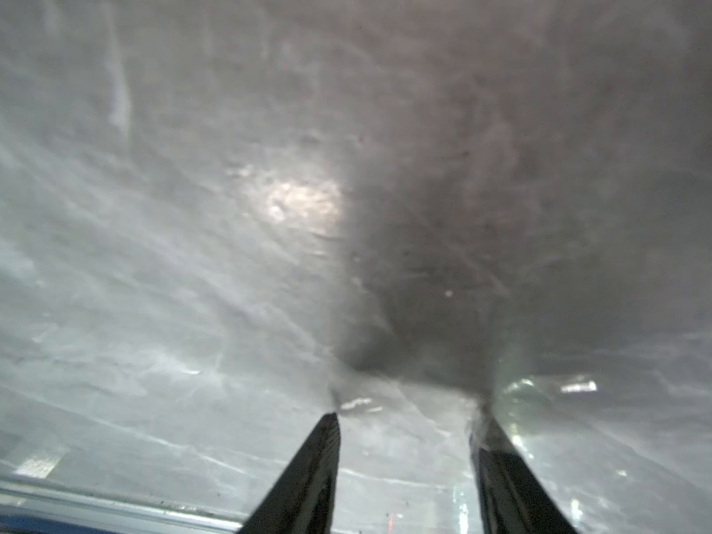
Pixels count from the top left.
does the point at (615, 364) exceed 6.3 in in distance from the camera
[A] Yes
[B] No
B

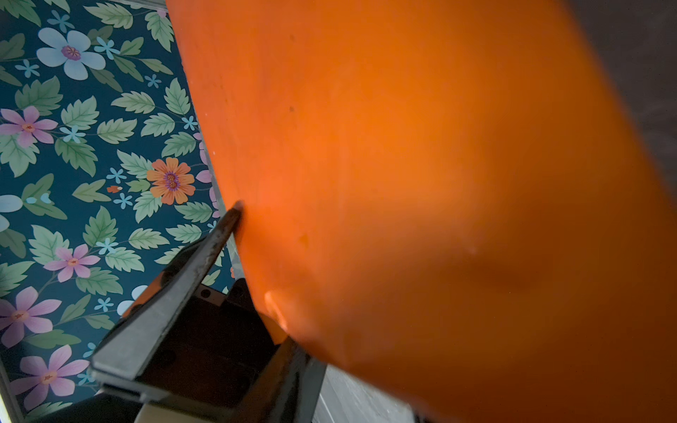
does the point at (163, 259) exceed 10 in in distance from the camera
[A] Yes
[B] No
A

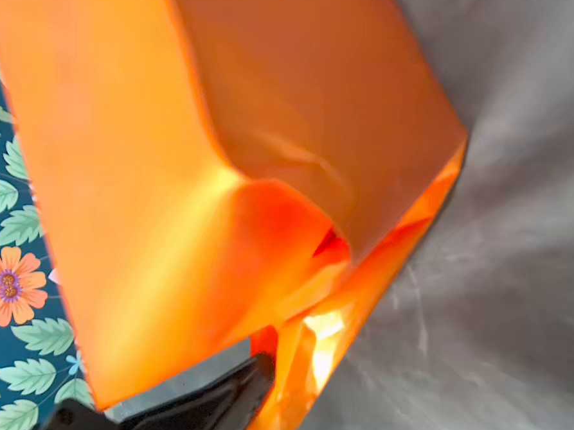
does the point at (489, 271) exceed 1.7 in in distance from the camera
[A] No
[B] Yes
B

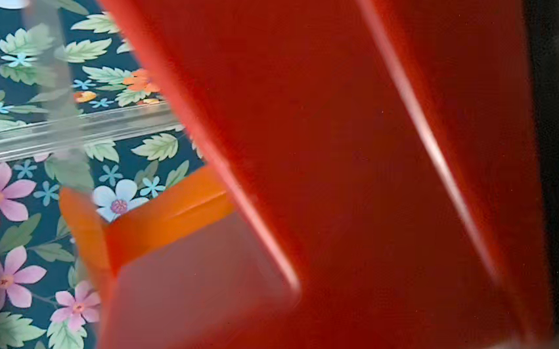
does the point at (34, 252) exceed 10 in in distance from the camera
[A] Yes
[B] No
A

